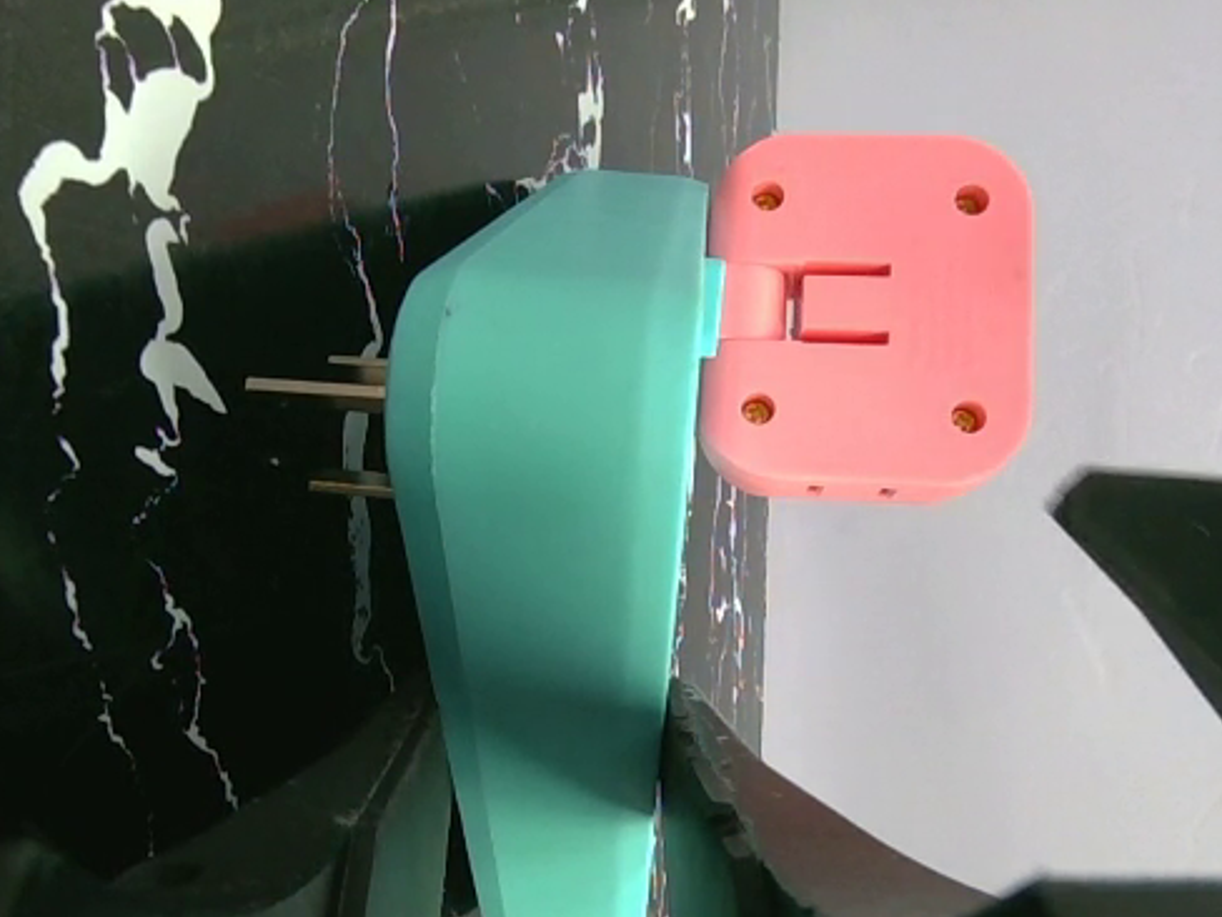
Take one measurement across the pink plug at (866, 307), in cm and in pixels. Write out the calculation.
Real span ≈ 6.7 cm
Edge pixels: (866, 136), (866, 499)
Span in pixels = 499 - 136 = 363 px
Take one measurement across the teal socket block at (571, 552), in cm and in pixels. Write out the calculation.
Real span ≈ 3.1 cm
Edge pixels: (403, 532), (679, 566)
Span in pixels = sqrt((679 - 403)^2 + (566 - 532)^2) = 278 px
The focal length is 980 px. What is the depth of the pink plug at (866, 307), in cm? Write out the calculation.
Depth = focal length * real span / span in pixels = 980 * 6.7 / 363 = 18.1 cm
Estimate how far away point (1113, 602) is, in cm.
47.3
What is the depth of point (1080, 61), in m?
0.449
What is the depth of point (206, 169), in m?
0.114
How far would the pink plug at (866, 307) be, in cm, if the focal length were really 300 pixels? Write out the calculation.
Depth = focal length * real span / span in pixels = 300 * 6.7 / 363 = 5.5 cm
